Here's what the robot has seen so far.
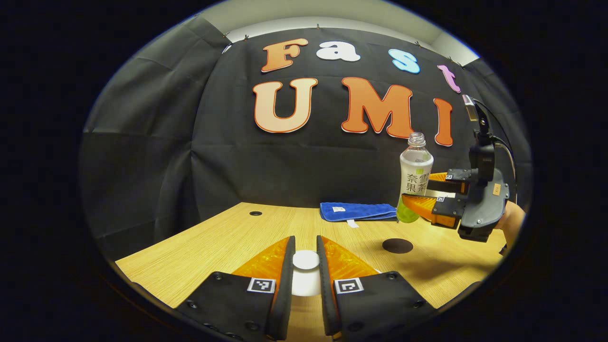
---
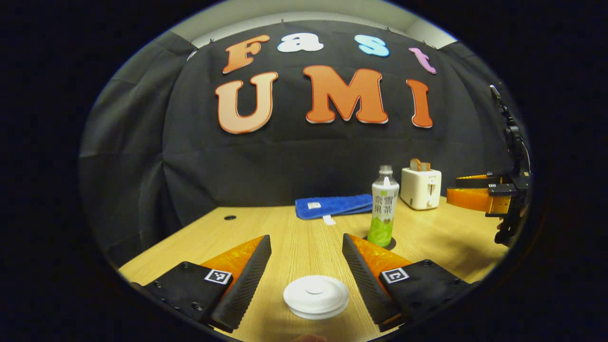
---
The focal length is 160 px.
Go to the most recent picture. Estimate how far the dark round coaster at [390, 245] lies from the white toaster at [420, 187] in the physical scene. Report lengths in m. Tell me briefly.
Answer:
Roughly 0.295 m.
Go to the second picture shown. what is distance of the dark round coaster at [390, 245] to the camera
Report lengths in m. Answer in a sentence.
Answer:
It's 0.297 m away.
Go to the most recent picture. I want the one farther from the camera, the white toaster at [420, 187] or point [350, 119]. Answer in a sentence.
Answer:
Point [350, 119] is more distant.
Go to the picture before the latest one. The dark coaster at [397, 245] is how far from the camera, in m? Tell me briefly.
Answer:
Around 0.335 m.
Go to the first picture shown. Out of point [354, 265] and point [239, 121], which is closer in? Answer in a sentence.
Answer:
Point [354, 265] is in front.
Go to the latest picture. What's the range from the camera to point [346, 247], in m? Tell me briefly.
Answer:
Roughly 0.128 m.
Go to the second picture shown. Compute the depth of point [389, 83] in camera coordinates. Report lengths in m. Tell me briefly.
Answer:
0.501 m.
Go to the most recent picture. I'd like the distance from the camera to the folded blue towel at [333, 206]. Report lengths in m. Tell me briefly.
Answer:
About 0.589 m.
